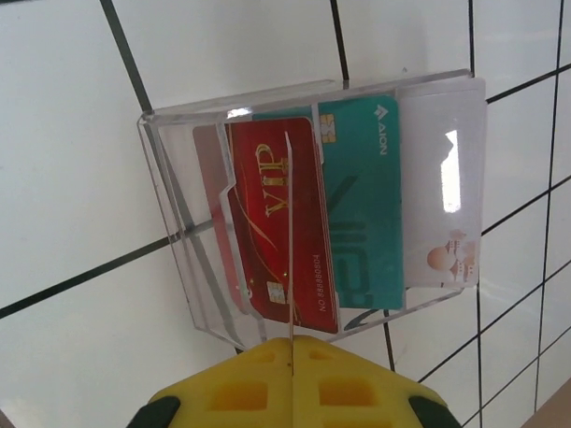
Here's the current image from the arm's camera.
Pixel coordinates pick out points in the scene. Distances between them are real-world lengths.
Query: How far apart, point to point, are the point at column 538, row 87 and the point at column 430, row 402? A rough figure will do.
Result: 0.30 m
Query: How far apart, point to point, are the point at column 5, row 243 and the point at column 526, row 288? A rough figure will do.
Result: 0.40 m
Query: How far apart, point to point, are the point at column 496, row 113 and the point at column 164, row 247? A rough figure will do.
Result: 0.24 m
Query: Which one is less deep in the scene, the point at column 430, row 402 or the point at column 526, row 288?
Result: the point at column 430, row 402
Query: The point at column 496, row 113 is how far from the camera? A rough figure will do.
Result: 0.26 m
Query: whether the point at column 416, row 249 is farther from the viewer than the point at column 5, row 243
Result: yep
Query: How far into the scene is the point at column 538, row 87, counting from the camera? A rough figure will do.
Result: 0.28 m
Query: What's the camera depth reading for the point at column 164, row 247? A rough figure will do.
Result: 0.16 m
